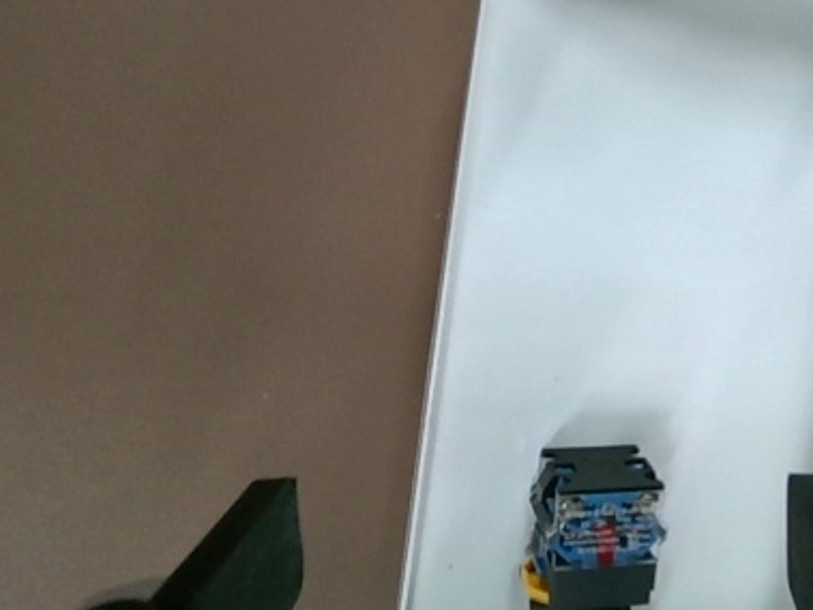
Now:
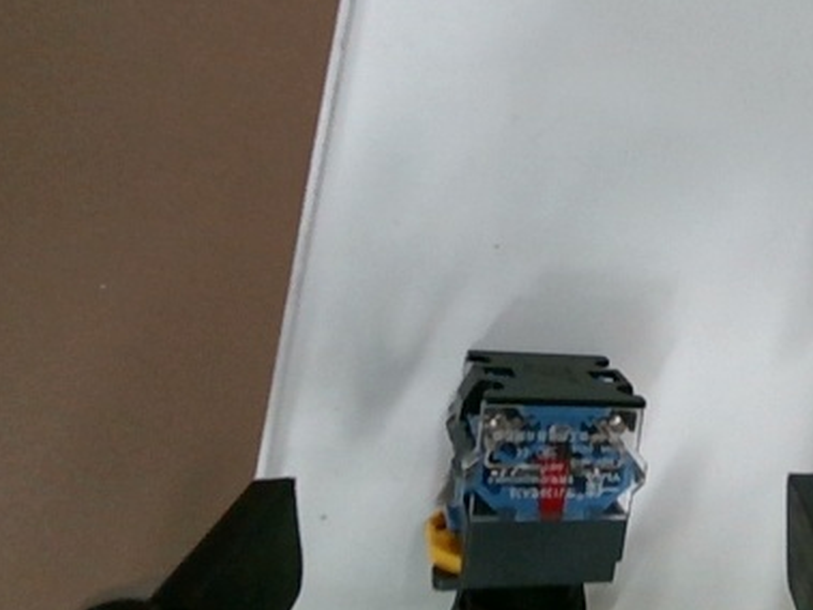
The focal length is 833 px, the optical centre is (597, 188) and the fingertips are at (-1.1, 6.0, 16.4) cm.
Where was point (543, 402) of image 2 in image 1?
[596, 491]
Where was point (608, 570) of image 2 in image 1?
[645, 596]
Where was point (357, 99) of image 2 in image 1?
[461, 291]
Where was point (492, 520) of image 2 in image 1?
[567, 569]
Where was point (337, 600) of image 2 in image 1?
out of view
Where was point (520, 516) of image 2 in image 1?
[585, 565]
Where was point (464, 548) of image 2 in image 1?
[550, 588]
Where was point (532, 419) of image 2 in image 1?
[590, 502]
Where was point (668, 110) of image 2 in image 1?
[671, 276]
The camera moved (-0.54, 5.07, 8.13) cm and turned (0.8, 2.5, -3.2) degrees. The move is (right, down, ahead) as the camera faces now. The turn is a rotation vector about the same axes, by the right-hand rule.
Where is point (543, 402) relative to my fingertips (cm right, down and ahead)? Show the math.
Match in image 1: (596, 491)
Lens distortion: small
With the camera's turn undone = (596, 491) rotated by (-0.8, -2.5, 3.2) degrees = (542, 503)
Parallax in y = 503 - 402 = 101 px
Pixels from centre = 503 - 188 = 315 px
Depth = (focal length · move down - pixels from centre · move ahead) / parallax = (833 · 5.07 - 315 · 8.13) / 101 = (4223.31 - 2560.95) / 101 = 1662.36 / 101 = 16.5 cm
Right of the camera = (x - centre x) · depth / focal length = (543 - 597) · 16.5 / 833 = -1.1 cm
Down from the camera = (y - centre y) · depth / focal length = (402 - 188) · 16.5 / 833 = 4.2 cm
Offset = (right, down, depth) - fingertips = (-1.1, 4.2, 16.5) - (-1.1, 6.0, 16.4) = (0.0, -1.8, 0.1) cm
Would closing now pinch that exact spot? maybe
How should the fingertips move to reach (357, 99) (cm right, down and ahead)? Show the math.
Match in image 1: (461, 291)
Lens distortion: small
With the camera's turn undone = (461, 291) rotated by (-0.8, -2.5, 3.2) degrees = (417, 295)
Parallax in y = 295 - 99 = 196 px
Pixels from centre = 295 - 188 = 107 px
Depth = (focal length · move down - pixels from centre · move ahead) / parallax = (833 · 5.07 - 107 · 8.13) / 196 = (4223.31 - 869.91) / 196 = 3353.4 / 196 = 17.1 cm
Right of the camera = (x - centre x) · depth / focal length = (357 - 597) · 17.1 / 833 = -4.9 cm
Down from the camera = (y - centre y) · depth / focal length = (99 - 188) · 17.1 / 833 = -1.8 cm
Offset = (right, down, depth) - fingertips = (-4.9, -1.8, 17.1) - (-1.1, 6.0, 16.4) = (-3.8, -7.8, 0.7) cm
Would closing now pinch that exact spot? no
